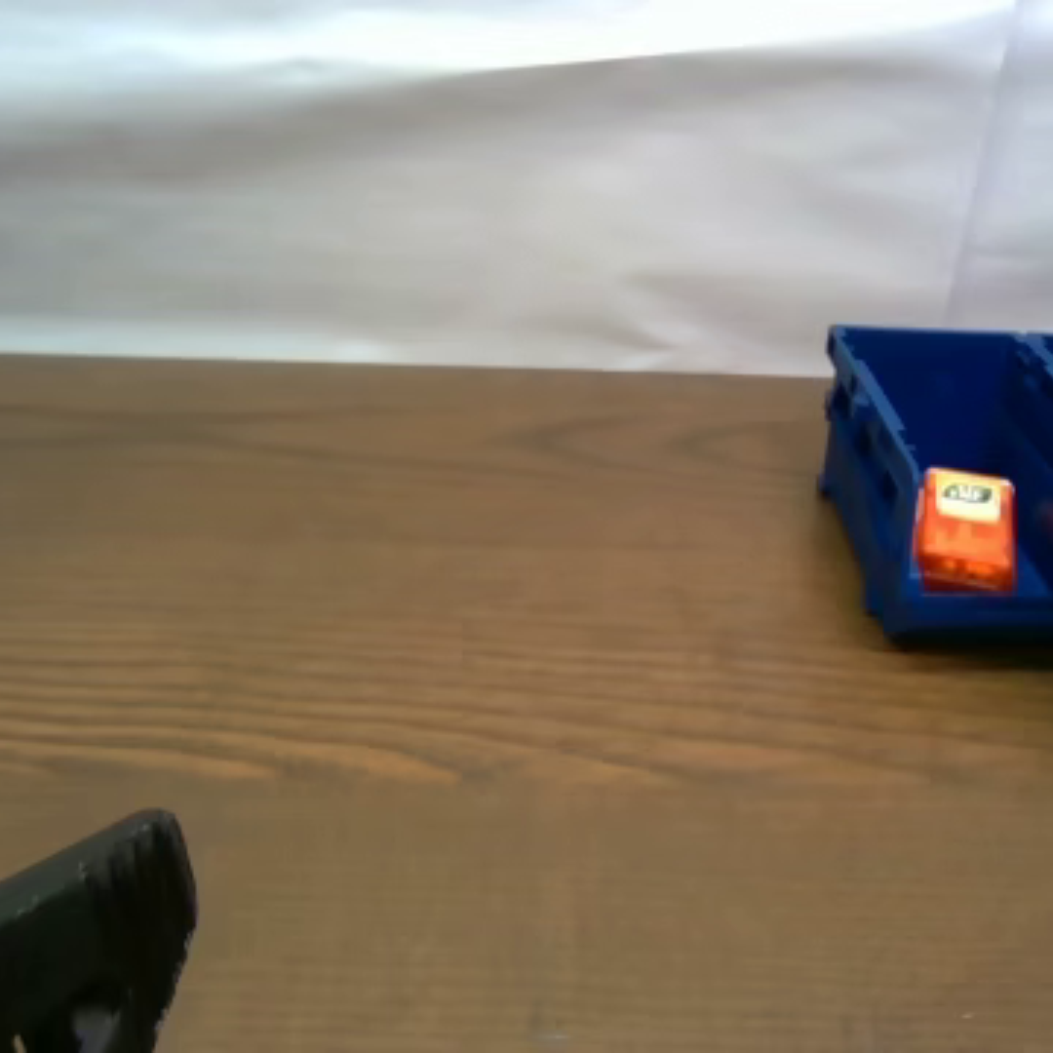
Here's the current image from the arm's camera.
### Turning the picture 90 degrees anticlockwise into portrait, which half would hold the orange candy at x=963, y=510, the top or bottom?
top

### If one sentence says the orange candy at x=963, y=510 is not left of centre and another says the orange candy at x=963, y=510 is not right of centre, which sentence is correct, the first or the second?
the first

